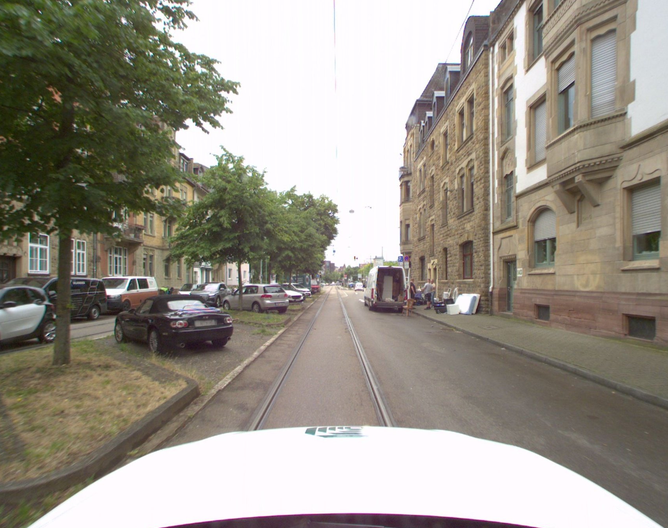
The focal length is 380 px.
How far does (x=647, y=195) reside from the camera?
29.0ft

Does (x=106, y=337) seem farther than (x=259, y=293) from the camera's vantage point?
No

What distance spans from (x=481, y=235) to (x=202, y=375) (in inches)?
596

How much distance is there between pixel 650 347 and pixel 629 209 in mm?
3254

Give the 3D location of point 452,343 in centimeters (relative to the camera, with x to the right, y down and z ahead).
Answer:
(317, 212, 1015)

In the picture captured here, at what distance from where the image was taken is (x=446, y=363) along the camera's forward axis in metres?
7.40

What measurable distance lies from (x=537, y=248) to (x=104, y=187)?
44.0 feet

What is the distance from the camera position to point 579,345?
9.08 meters

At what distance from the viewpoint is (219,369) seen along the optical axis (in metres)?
6.46

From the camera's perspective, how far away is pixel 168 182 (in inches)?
212

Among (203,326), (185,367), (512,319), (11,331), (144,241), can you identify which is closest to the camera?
(185,367)

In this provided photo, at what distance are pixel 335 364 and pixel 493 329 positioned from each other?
7662 mm

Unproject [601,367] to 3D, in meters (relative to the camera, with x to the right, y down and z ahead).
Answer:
(4.84, 1.86, 6.86)

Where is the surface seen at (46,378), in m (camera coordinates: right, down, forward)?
(-3.86, 1.51, 5.00)

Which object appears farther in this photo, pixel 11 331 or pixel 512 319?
pixel 512 319

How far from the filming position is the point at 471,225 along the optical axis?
62.2 feet

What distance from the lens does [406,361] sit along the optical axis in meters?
7.54

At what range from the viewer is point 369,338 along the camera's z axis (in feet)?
35.3

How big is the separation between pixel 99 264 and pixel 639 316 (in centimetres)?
2665

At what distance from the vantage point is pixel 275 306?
18118 millimetres

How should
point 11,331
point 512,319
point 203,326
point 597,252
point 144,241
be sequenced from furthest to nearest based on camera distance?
point 144,241 > point 512,319 > point 597,252 > point 11,331 > point 203,326

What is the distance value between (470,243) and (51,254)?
72.3 feet

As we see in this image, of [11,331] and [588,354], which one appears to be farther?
[11,331]
